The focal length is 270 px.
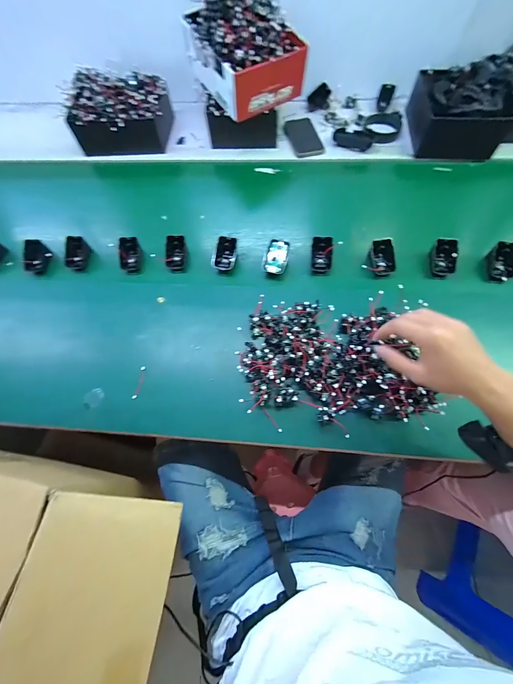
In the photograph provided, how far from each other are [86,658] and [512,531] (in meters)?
0.723

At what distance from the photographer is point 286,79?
61.6 centimetres

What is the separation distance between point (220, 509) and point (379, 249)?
592 millimetres

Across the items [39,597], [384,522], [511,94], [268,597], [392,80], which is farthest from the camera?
[392,80]

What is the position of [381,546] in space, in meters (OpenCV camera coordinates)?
(0.220, 0.362, 0.462)

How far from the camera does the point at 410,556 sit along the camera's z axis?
94.4 cm

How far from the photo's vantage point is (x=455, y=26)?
2.774 ft

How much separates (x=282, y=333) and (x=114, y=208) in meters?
1.173

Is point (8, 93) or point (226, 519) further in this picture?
point (8, 93)

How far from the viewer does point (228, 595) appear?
435 millimetres

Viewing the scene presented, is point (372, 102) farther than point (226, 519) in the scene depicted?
Yes

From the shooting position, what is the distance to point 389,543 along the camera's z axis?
0.469m

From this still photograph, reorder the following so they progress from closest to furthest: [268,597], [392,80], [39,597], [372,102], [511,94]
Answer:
[39,597] → [268,597] → [511,94] → [372,102] → [392,80]

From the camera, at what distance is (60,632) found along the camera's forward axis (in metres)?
0.327

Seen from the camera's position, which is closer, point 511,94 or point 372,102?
point 511,94

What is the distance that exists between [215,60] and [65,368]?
757mm

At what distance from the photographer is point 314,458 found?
0.769 m

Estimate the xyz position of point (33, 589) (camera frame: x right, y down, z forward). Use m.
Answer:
(-0.276, 0.307, 0.325)

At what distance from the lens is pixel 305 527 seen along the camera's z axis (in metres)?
0.469

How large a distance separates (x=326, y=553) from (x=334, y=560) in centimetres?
1.6

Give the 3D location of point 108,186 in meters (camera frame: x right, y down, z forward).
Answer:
(-0.627, -0.656, 1.147)

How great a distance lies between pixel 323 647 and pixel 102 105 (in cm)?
110.2

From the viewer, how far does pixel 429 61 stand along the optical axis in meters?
0.948
